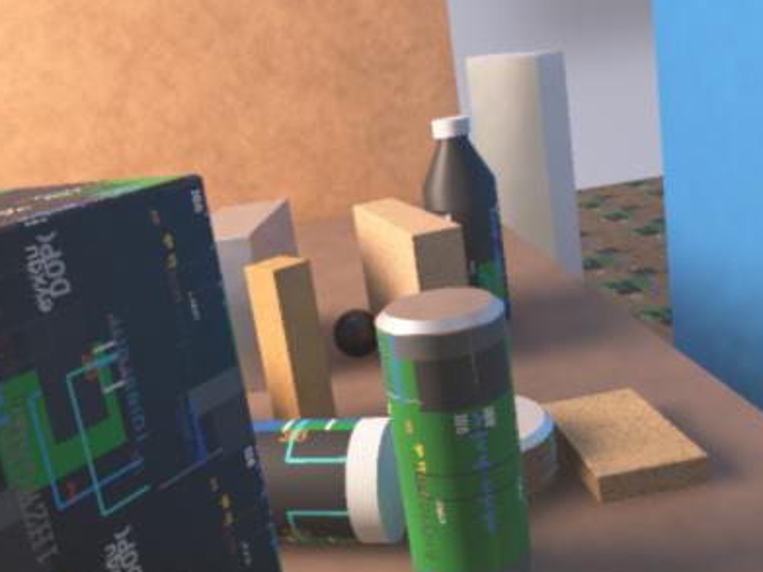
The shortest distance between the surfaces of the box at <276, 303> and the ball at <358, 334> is 11cm.
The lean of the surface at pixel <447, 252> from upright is 0 degrees.
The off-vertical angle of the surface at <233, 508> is 0 degrees.
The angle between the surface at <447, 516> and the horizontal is 90 degrees.
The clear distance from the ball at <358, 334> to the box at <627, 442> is 20cm.
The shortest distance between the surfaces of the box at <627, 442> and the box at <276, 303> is 13cm.
